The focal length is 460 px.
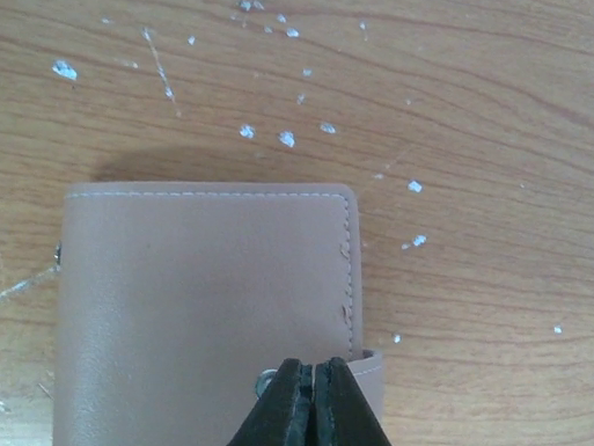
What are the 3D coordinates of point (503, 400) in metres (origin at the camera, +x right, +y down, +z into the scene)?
(0.071, 0.061, 0.154)

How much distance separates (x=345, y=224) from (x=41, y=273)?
0.082 meters

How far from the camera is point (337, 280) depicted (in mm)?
123

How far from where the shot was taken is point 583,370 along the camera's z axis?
163 mm

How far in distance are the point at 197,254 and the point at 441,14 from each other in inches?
4.64

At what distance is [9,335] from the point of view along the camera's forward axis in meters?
0.119

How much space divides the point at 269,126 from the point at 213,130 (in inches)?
0.66

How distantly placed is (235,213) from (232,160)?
0.026m

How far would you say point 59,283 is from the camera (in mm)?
112

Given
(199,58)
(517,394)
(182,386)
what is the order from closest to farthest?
(182,386) → (199,58) → (517,394)

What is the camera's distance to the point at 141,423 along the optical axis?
0.355 ft

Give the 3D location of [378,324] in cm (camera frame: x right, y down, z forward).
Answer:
(2.6, 3.2, 14.4)

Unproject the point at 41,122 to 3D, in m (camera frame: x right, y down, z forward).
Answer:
(-0.069, -0.027, 0.123)

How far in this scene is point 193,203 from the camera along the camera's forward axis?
0.113 meters

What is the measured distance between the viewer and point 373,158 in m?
0.146

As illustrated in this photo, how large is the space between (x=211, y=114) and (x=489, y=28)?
0.105 metres

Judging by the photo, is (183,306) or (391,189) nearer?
(183,306)

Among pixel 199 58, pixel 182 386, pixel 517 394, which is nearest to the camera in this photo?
pixel 182 386

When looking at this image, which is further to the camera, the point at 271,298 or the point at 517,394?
the point at 517,394

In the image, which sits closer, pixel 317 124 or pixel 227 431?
pixel 227 431

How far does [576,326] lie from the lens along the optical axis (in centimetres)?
16.3

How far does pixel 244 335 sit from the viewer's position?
0.115 m

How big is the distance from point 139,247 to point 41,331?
39mm
